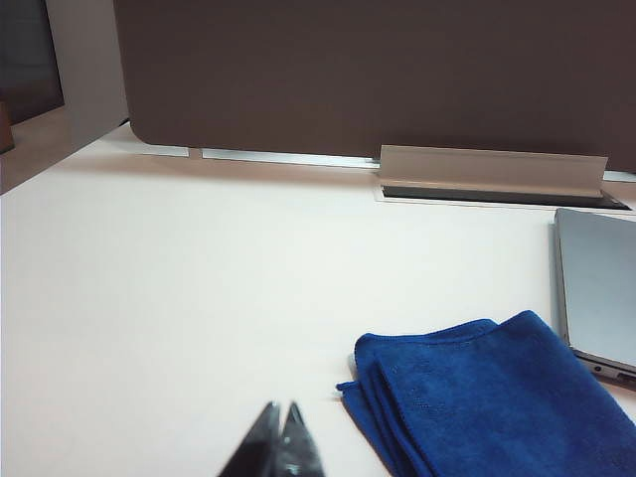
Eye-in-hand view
Relative to the camera, the spot at pixel [42, 80] is deeper than the spot at pixel [348, 131] by 242 centimeters.
The picture puts the blue rag at pixel [497, 398] at a depth of 31 centimeters.
The estimated depth of the spot at pixel [299, 299] from the camera is 42 centimeters.
The distance from the camera to the spot at pixel [35, 101] is 321 centimeters.
The spot at pixel [608, 340] has a depth from the camera of 36 centimeters.
The range offset of the spot at pixel [358, 238] beyond the spot at pixel [588, 355] is 20 centimeters.
The actual distance between the spot at pixel [348, 131] and the blue rag at pixel [497, 398] is close to 54 centimeters.
